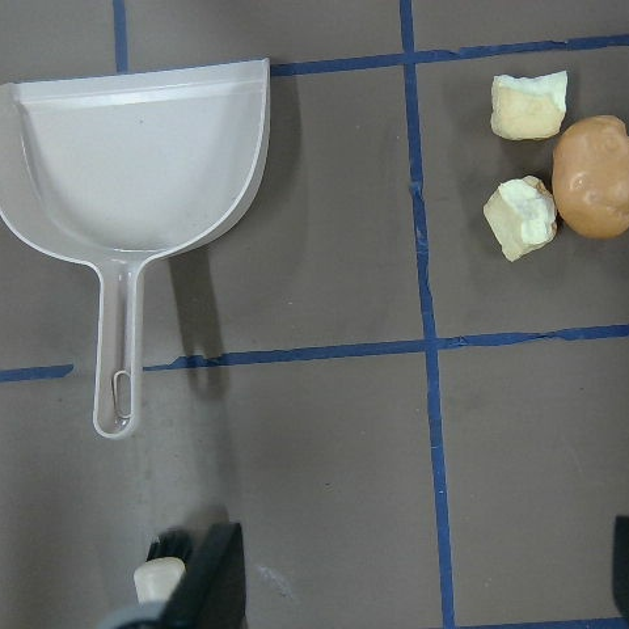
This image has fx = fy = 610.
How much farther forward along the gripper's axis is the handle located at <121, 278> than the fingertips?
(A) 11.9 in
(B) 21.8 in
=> A
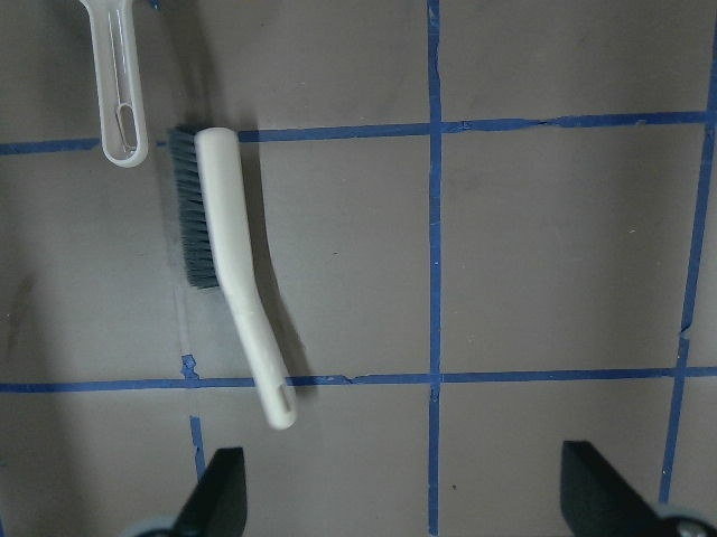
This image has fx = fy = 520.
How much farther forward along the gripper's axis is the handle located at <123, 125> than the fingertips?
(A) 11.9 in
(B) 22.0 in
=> A
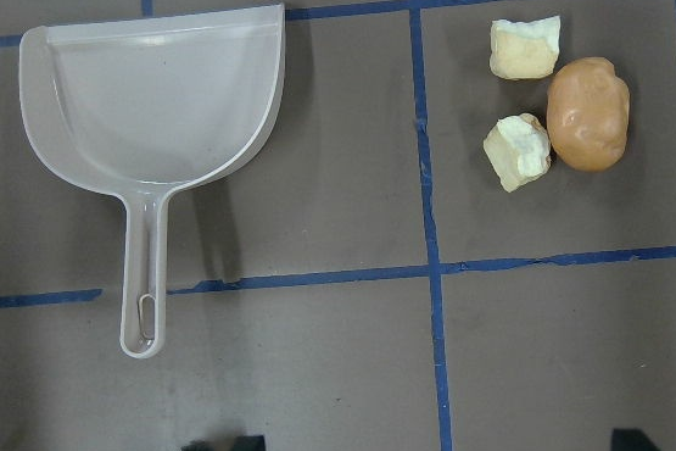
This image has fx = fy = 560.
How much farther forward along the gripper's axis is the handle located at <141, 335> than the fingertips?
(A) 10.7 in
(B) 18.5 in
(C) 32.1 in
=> A
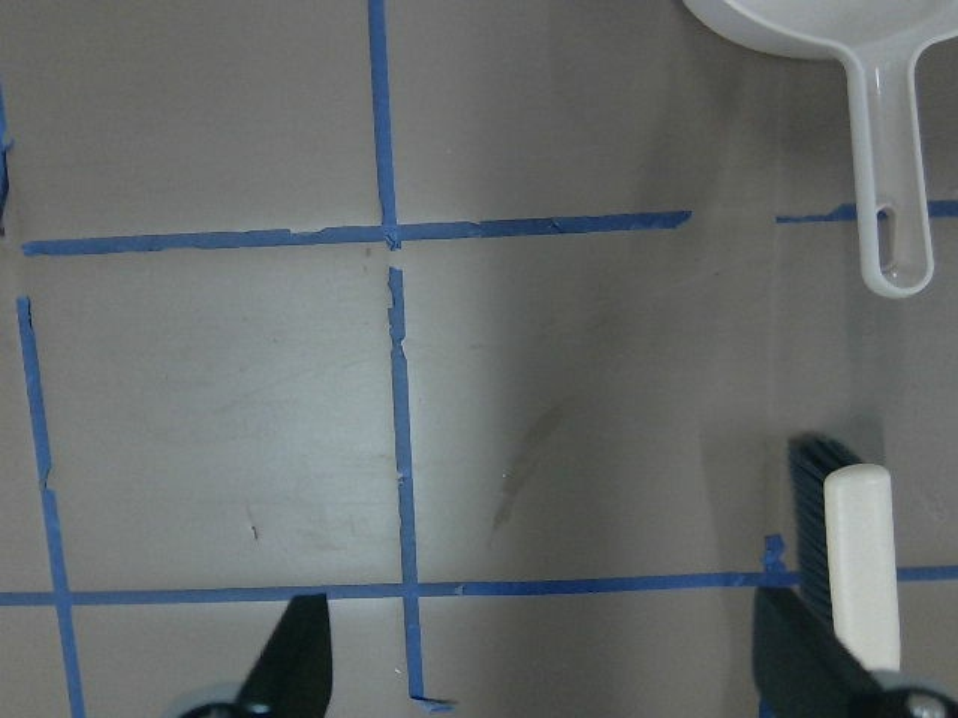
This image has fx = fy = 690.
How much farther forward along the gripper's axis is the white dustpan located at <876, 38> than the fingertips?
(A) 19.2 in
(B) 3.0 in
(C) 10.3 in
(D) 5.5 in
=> C
